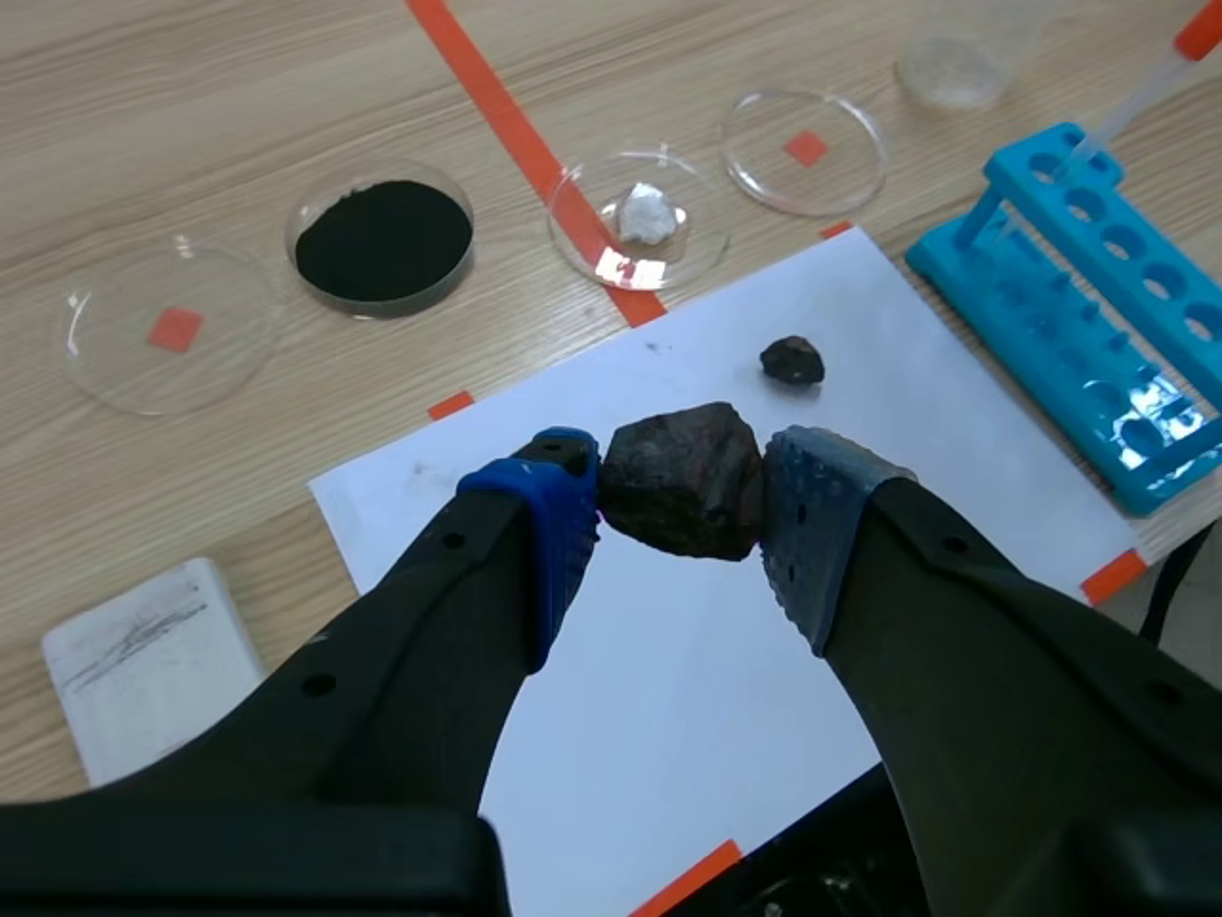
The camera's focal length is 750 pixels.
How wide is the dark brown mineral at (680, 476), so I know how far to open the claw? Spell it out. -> three centimetres
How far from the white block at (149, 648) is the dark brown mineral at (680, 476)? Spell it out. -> twenty-three centimetres
